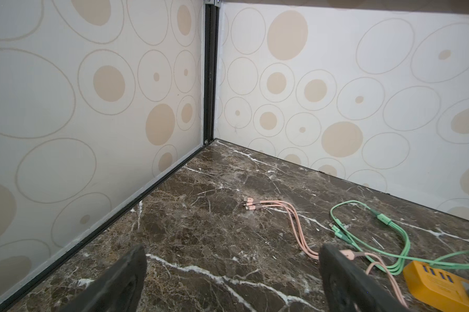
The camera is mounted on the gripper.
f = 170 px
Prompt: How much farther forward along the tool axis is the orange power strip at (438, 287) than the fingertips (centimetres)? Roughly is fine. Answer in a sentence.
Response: In the gripper's forward direction, the gap from the tips to the orange power strip at (438, 287) measures 9 cm.

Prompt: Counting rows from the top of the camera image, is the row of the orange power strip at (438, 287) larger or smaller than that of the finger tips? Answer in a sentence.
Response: The row number is larger for the orange power strip at (438, 287).

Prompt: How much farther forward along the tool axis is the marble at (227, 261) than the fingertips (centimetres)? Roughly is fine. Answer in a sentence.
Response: In the gripper's forward direction, the gap from the tips to the marble at (227, 261) measures 12 cm.

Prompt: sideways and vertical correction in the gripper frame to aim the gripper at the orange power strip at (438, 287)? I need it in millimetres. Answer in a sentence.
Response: Aligning the claw with the orange power strip at (438, 287) in gripper coordinates takes 313 mm right and 195 mm down.

